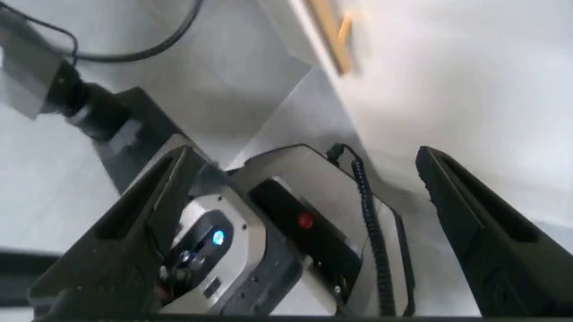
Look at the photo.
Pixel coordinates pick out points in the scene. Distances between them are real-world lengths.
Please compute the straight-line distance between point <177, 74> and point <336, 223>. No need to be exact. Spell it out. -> Fifty-nine centimetres
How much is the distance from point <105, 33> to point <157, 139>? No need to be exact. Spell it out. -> Thirty-five centimetres
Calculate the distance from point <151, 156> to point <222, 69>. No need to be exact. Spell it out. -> Forty-five centimetres
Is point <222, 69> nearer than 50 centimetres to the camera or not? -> Nope
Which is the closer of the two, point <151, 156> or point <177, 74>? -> Point <151, 156>
